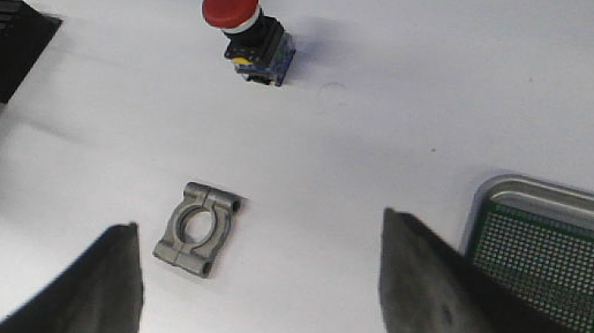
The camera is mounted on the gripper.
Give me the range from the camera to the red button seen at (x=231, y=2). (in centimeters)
around 34.6 centimeters

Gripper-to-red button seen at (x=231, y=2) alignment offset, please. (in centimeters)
1.6 centimeters left, then 0.8 centimeters up

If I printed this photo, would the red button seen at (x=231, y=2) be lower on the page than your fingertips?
no

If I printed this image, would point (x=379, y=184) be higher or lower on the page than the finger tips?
higher

